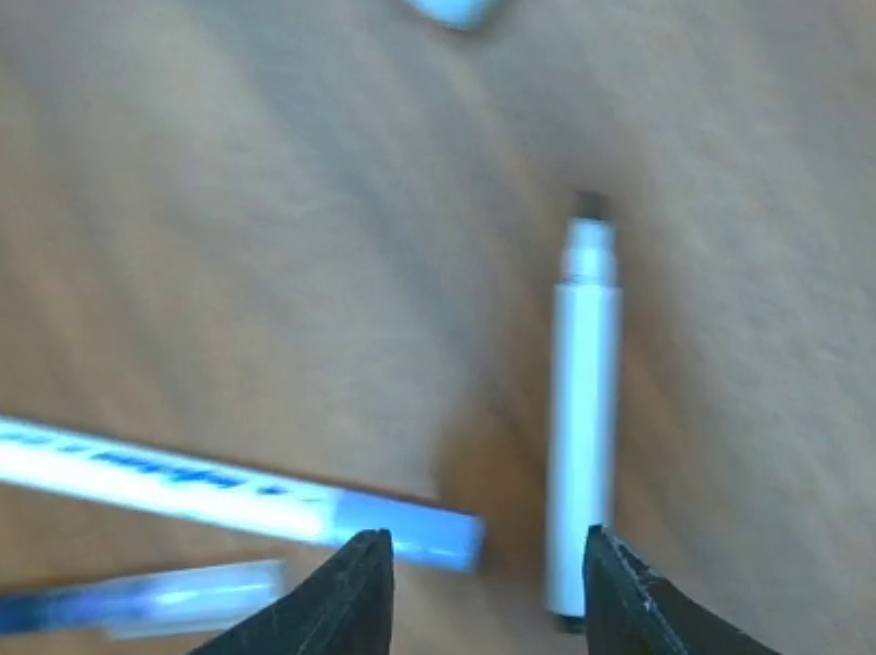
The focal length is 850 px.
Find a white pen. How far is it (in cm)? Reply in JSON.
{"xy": [589, 297], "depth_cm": 16.3}
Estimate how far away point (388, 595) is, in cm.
14.5
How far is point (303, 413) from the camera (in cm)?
18.0
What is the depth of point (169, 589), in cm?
18.7
